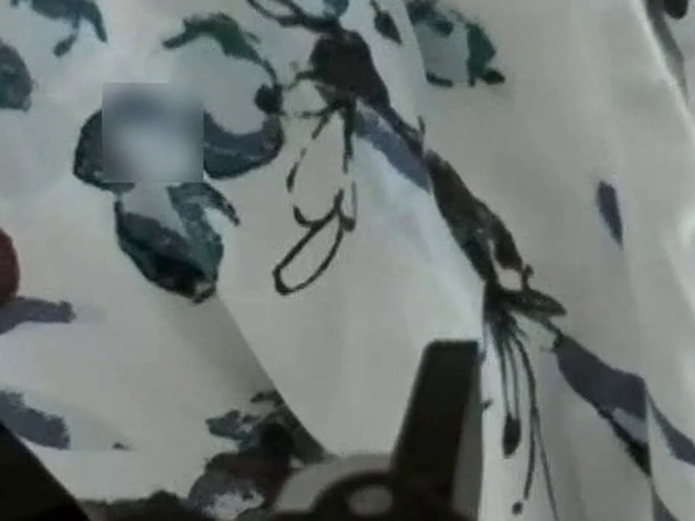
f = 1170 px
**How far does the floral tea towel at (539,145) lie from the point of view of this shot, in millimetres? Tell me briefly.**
208mm.

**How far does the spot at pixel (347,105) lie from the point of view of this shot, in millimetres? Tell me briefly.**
205mm.

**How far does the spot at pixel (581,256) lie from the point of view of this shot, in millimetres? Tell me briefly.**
206mm.

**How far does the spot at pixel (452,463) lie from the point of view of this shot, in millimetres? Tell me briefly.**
127mm.

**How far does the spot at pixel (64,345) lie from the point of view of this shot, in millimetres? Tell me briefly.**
224mm.

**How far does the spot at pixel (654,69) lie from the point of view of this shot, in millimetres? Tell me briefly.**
193mm.

